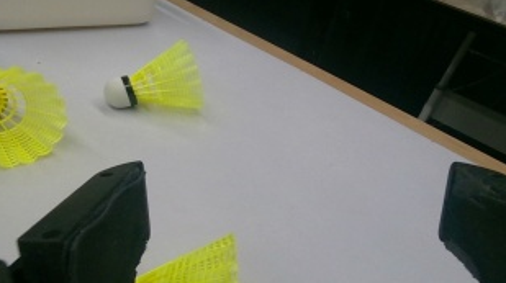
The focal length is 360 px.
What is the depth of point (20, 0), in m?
0.363
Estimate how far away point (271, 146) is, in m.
0.328
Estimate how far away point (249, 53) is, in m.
0.508
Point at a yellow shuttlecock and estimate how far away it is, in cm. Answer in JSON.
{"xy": [4, 115], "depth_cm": 25.2}
